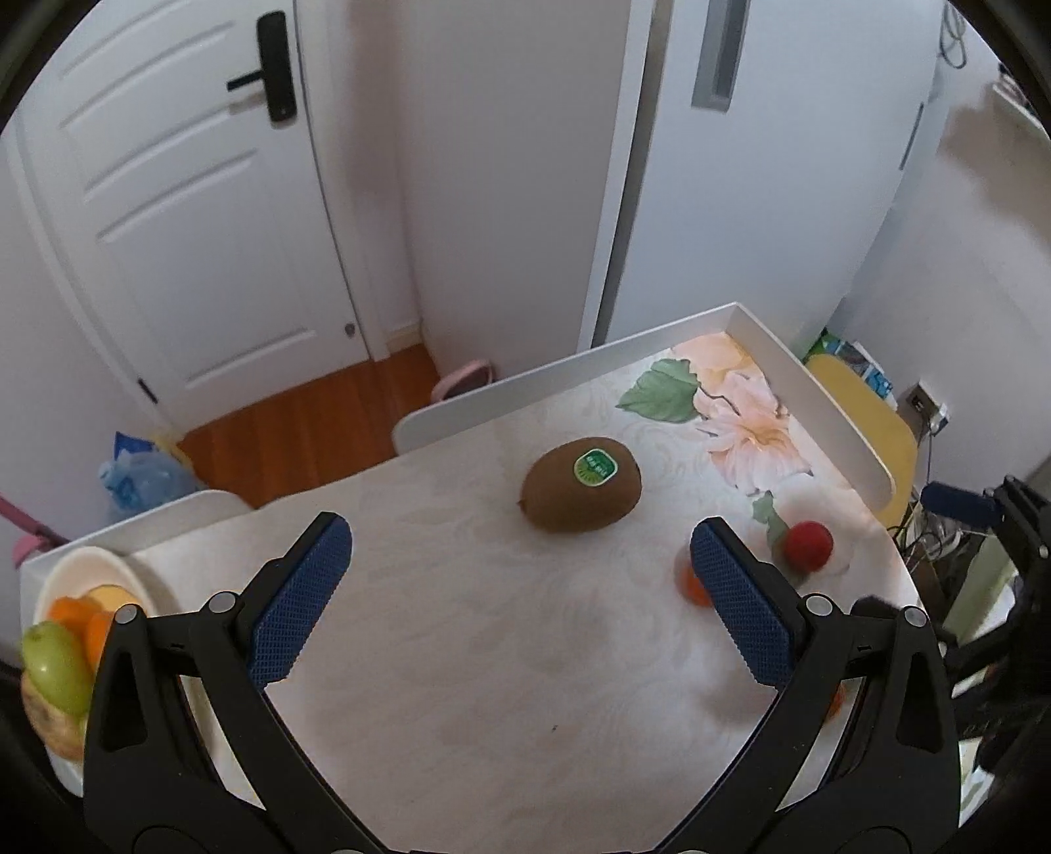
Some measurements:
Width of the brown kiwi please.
about 6 cm
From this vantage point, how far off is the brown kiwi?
about 19 cm
